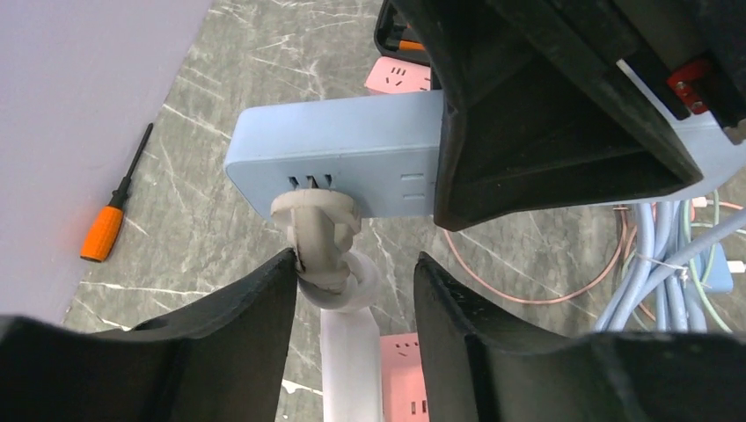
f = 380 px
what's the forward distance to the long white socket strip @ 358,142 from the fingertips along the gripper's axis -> 13 mm
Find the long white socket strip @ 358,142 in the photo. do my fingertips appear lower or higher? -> lower
